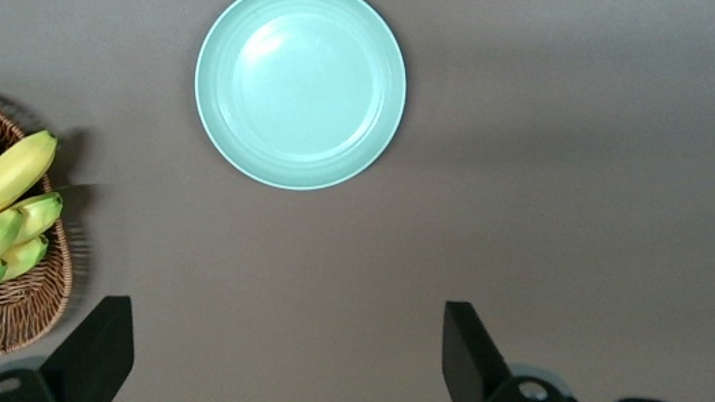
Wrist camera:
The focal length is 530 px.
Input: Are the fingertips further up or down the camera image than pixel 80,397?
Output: up
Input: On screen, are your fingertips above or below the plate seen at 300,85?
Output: below
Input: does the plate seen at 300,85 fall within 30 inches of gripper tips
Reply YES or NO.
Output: YES
